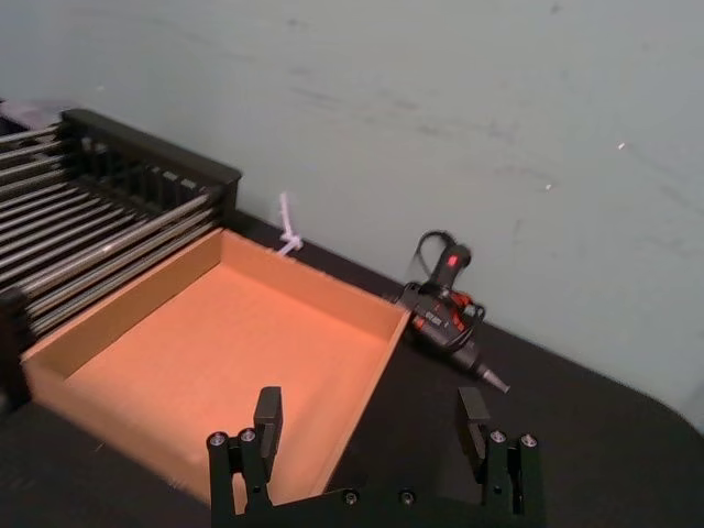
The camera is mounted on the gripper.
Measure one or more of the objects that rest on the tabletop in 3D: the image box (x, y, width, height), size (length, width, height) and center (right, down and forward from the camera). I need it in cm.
1. orange wooden tray: [24, 231, 383, 273], [20.1, 19.9, 3.6], [-8.0, 6.5, 33.0] cm

